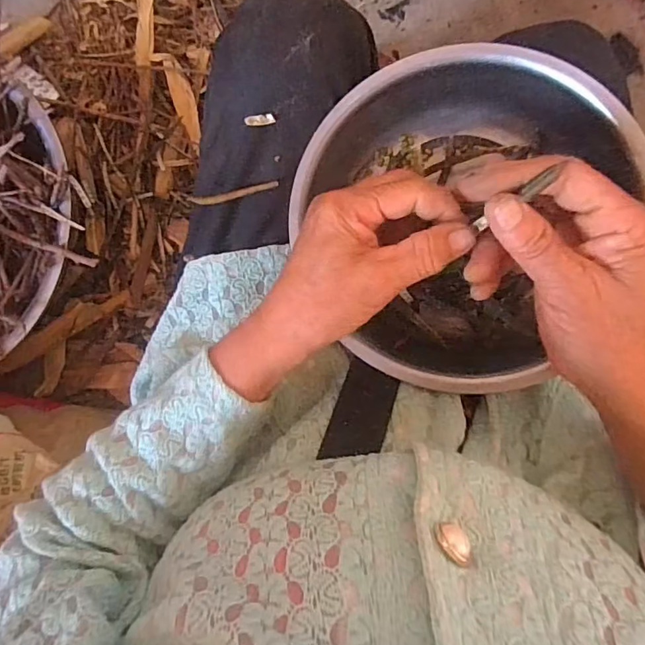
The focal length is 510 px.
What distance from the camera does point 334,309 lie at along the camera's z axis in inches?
10.21

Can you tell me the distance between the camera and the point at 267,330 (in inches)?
10.67

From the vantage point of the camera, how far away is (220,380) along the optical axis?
27.8 centimetres

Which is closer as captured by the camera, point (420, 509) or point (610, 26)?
point (420, 509)

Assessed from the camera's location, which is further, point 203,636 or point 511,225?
point 511,225

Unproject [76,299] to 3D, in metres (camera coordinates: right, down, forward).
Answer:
(-0.338, -0.033, 0.670)

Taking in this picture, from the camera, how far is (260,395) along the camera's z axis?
11.41 inches

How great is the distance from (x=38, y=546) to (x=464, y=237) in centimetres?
27.9

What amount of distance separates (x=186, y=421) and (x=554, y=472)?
8.36 inches

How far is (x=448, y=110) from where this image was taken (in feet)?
1.11

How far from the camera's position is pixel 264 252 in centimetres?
33.6

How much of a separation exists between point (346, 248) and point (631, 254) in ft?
0.40

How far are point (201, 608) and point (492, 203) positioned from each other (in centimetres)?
21.2

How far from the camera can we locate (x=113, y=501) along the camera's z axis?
0.29 meters

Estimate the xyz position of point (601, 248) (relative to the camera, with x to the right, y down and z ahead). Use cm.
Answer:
(12.3, -3.5, 24.0)

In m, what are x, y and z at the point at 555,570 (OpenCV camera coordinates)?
(0.092, 0.098, 0.235)

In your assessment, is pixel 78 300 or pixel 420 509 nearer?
pixel 420 509

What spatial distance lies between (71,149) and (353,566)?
0.64m

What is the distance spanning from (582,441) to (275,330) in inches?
7.69

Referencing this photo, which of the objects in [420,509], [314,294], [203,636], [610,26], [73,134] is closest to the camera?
[203,636]

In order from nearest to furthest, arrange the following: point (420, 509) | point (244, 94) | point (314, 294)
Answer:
point (420, 509)
point (314, 294)
point (244, 94)

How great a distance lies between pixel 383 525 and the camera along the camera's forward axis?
239 mm

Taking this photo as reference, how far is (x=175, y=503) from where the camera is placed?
0.29 metres
